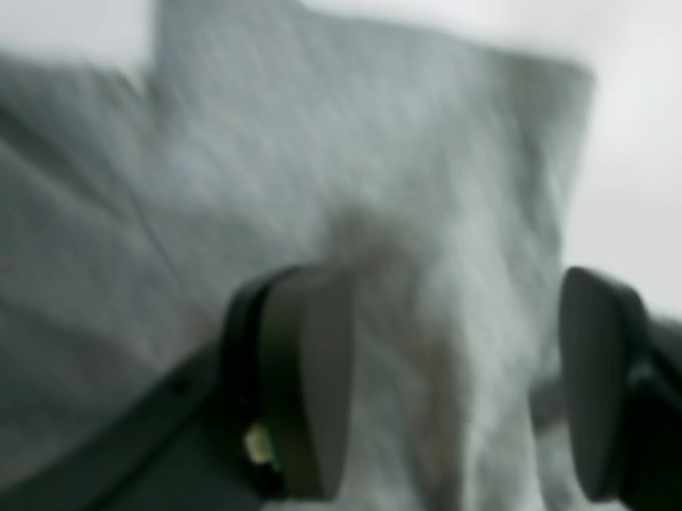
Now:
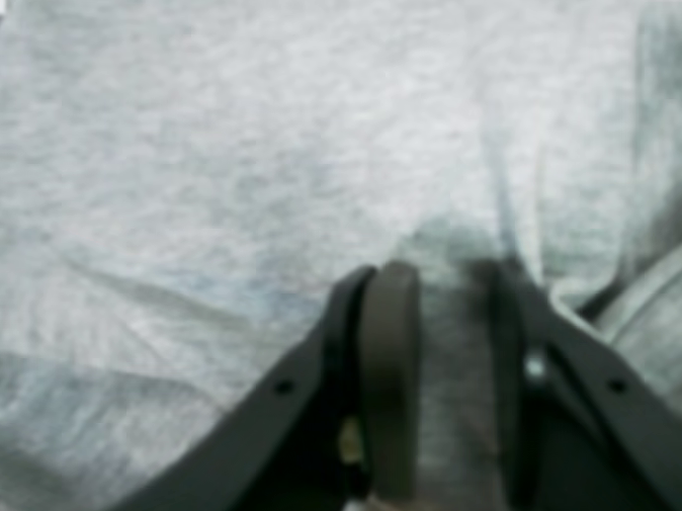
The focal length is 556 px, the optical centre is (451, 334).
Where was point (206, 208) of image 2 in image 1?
[443, 169]
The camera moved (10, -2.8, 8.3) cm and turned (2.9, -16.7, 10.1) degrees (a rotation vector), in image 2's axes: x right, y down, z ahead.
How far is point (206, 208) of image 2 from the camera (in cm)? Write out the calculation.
Match in image 1: (443, 169)
Lens distortion: small
With the camera's turn undone = (443, 169) rotated by (-2.9, 16.7, -10.1) degrees = (580, 184)
Parallax in x = 580 - 206 = 374 px
Pixels from centre = 580 - 451 = 129 px
Depth = (focal length × move right - pixels from centre × move ahead) / parallax = (556 × 10 - 129 × 8.3) / 374 = (5560 - 1070.7) / 374 = 4489.3 / 374 = 12.0 cm
